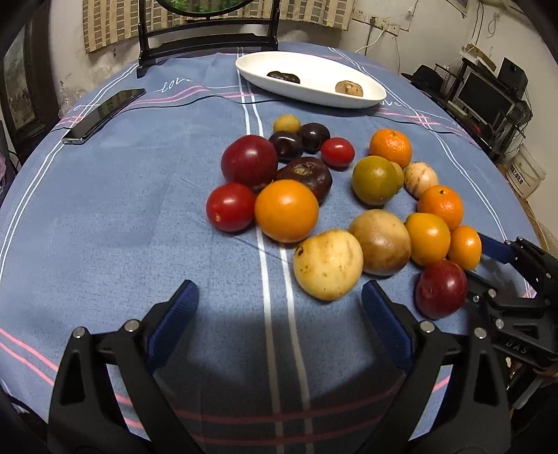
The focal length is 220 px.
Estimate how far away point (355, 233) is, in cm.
12.4
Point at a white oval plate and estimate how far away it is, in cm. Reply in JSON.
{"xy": [318, 74], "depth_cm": 34.1}
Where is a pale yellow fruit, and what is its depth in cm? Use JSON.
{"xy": [421, 175], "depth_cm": 16.5}
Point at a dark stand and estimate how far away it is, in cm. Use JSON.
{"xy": [225, 40], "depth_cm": 39.1}
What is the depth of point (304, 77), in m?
0.32
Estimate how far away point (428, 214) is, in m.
0.13
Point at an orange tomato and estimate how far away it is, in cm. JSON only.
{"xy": [287, 209], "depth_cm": 11.5}
